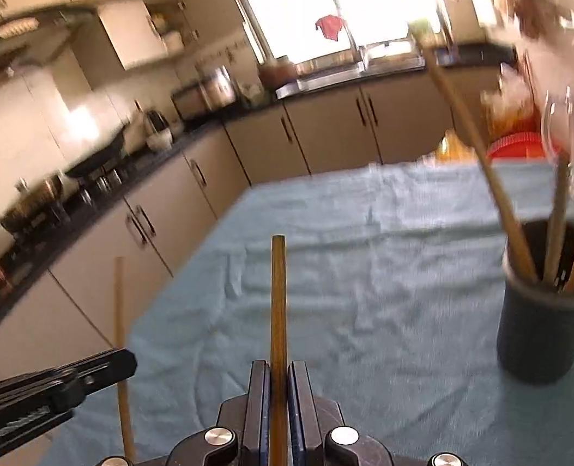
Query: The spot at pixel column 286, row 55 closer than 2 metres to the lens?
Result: yes
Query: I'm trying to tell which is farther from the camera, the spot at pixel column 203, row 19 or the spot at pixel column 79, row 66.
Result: I think the spot at pixel column 203, row 19.
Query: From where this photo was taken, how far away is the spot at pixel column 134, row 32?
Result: I'd say 1.44 metres.
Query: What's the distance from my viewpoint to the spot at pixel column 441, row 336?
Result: I'd say 0.26 metres.
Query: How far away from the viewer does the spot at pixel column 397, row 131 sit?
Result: About 1.39 metres from the camera.
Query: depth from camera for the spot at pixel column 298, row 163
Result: Roughly 1.66 metres.
